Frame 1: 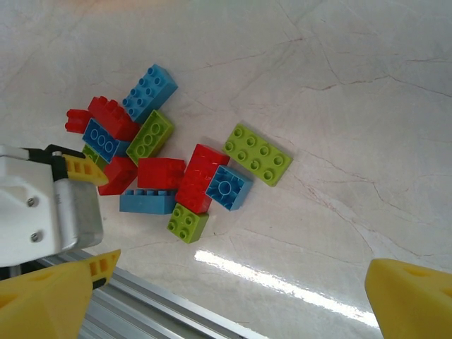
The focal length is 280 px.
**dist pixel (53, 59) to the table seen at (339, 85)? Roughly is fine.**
Approximately 43 cm

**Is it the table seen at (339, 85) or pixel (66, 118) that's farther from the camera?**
Pixel (66, 118)

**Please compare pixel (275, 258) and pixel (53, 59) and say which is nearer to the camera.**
Pixel (275, 258)

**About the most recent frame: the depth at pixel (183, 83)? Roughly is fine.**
Approximately 31 cm

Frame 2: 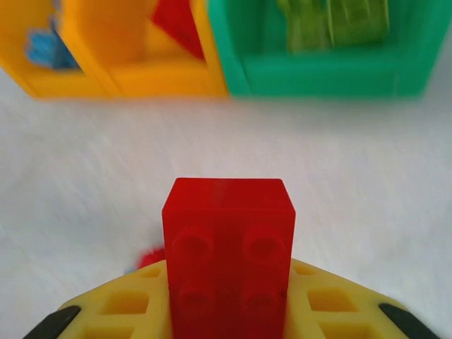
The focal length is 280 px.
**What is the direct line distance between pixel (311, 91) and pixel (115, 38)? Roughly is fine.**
Approximately 18 cm

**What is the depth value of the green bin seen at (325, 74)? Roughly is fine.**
Approximately 17 cm

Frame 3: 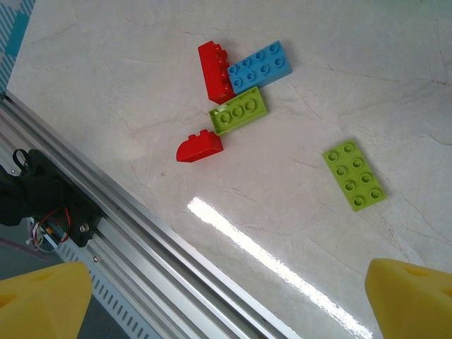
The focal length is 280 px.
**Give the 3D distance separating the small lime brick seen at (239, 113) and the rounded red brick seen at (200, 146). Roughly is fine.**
Approximately 6 cm

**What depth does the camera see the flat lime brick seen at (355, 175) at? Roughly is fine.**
Approximately 26 cm

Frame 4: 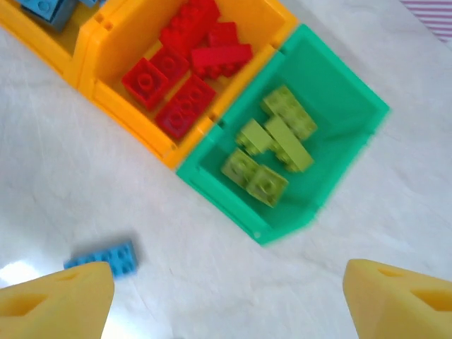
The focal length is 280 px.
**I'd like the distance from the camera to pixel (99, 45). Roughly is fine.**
Approximately 22 cm

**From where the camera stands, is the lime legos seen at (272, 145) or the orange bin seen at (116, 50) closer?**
The orange bin

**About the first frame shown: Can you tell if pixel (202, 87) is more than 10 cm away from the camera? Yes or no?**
Yes

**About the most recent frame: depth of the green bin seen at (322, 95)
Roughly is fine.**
Approximately 30 cm

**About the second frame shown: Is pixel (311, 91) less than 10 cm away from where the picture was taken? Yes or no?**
No

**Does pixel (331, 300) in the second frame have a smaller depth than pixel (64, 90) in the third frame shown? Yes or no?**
Yes

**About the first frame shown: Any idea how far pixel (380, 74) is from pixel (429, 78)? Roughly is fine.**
Approximately 3 cm

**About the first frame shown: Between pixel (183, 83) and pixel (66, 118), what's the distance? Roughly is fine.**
Approximately 21 cm

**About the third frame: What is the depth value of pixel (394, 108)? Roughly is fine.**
Approximately 26 cm

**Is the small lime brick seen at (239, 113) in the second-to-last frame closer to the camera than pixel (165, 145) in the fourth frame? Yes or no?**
No

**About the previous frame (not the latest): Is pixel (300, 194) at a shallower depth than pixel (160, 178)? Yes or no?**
Yes

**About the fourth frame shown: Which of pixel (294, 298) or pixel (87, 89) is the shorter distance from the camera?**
Pixel (87, 89)

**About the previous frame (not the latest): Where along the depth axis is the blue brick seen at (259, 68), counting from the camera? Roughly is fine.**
Approximately 29 cm

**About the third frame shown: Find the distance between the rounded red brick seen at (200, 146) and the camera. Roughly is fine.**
Approximately 31 cm

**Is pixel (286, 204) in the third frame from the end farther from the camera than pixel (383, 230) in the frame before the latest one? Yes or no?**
No

